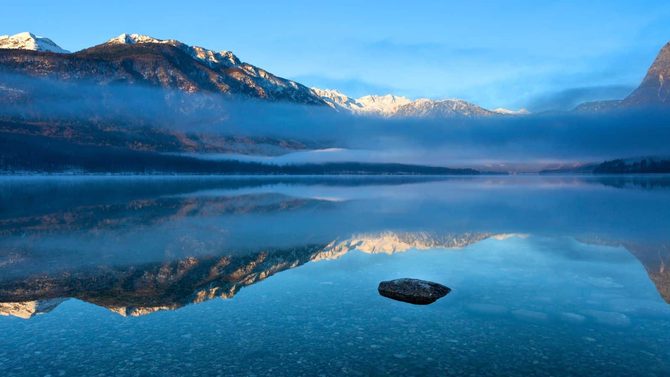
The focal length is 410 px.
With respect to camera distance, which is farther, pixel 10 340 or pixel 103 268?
pixel 103 268

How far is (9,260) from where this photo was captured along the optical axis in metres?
23.0

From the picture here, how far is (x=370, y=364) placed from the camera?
11138 mm

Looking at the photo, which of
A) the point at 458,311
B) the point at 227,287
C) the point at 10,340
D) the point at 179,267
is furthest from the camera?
the point at 179,267

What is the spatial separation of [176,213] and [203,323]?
38.4 metres

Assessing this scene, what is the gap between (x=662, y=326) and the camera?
1372 cm

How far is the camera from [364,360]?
1138 centimetres

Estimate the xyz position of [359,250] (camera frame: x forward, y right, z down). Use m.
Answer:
(27.11, 1.65, 4.12)

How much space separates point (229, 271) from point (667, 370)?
17785 millimetres

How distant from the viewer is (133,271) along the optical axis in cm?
2087

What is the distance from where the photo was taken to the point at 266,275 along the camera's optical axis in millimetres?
20998

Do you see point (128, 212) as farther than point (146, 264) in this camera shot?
Yes

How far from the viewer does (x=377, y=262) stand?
24548 mm

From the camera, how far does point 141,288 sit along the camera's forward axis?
710 inches

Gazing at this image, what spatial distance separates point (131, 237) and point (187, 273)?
526 inches

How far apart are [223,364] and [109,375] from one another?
8.94 ft

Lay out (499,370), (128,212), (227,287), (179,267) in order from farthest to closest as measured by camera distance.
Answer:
(128,212), (179,267), (227,287), (499,370)

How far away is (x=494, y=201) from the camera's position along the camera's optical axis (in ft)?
234

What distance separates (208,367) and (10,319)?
335 inches

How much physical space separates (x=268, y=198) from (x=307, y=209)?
77.4ft

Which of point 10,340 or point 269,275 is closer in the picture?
point 10,340

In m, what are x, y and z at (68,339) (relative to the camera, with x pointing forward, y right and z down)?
(12.77, -8.12, 4.62)

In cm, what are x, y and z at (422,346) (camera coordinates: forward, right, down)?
(1232, 262, 472)
